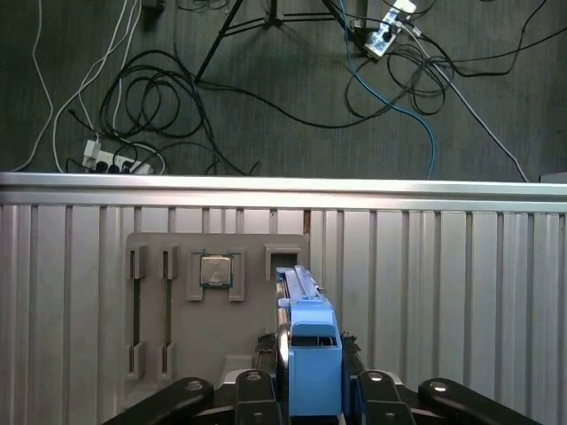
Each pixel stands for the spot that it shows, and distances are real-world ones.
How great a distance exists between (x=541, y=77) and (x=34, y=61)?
181.9 centimetres

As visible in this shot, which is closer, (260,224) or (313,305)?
(313,305)

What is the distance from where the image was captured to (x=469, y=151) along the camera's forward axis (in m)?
1.27

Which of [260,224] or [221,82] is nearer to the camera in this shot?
[260,224]

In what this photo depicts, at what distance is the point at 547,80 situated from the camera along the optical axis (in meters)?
1.27

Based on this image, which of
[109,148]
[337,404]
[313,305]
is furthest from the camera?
[109,148]

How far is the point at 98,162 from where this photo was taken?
119.2 centimetres

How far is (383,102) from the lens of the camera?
125.0 centimetres

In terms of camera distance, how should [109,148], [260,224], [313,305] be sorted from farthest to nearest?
1. [109,148]
2. [260,224]
3. [313,305]

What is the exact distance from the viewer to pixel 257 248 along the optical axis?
15.76 inches

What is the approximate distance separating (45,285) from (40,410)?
5.68 inches

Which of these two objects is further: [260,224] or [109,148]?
[109,148]

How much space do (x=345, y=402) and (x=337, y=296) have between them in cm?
29.8

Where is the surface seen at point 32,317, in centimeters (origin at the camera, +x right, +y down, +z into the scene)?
(-29.0, 11.6, 40.0)

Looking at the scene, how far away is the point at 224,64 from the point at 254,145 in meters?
0.30

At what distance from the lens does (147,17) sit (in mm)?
1221

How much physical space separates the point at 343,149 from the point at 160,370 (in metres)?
1.02

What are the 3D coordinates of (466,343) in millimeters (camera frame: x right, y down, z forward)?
(222, 154, 421)

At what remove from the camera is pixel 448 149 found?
49.76 inches

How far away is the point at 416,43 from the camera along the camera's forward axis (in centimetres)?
125.5

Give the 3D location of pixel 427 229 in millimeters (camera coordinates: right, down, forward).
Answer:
(173, 15, 421)

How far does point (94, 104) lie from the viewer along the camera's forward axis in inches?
47.76

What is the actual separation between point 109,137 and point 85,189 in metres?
0.93
